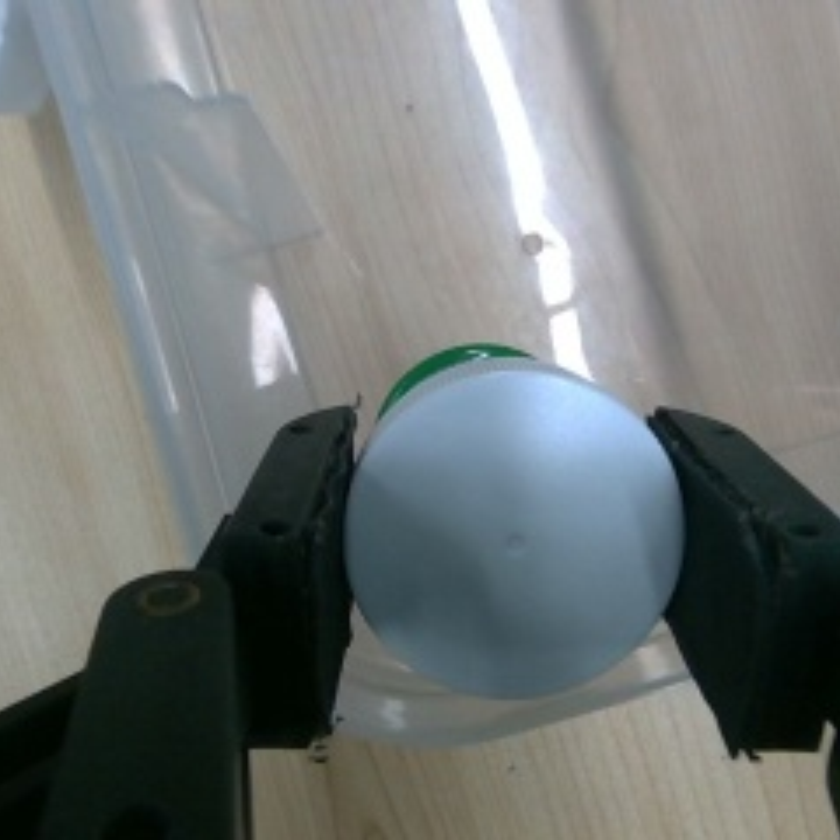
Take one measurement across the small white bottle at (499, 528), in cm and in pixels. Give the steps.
Real size: about 3.9 cm
Opposite edges: (348, 528), (684, 528)
Size in the image = 684 - 348 = 336 px
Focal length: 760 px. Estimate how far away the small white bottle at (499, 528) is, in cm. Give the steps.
Distance = focal length * real size / size in the image = 760 * 3.9 / 336 = 8.8 cm
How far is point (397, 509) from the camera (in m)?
0.09
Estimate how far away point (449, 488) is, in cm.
8.5
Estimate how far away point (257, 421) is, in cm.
20.6
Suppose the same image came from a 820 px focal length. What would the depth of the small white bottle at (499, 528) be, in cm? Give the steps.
Distance = focal length * real size / size in the image = 820 * 3.9 / 336 = 9.5 cm
